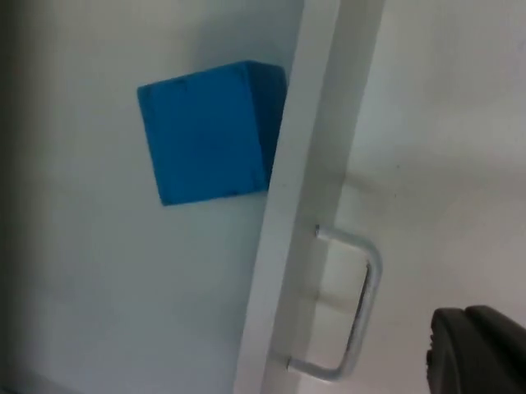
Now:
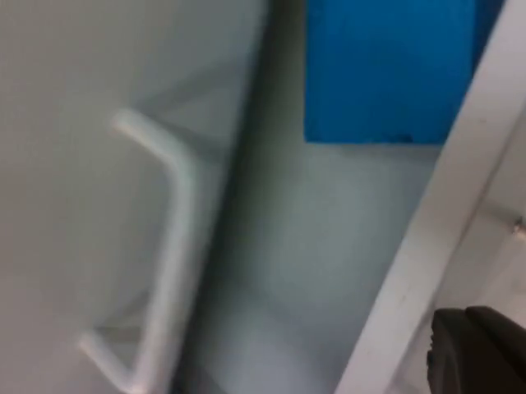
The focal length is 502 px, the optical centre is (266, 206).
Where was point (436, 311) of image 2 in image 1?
on the gripper
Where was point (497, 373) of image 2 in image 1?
on the gripper
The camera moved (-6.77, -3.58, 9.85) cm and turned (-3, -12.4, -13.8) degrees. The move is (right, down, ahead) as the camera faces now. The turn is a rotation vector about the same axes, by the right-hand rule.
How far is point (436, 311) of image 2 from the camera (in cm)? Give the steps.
In image 1: it moves with the camera, so can't triangulate
Depth by eye ≈ 11.6 cm
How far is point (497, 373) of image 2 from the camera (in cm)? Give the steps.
In image 1: it moves with the camera, so can't triangulate
Depth by eye ≈ 8.7 cm
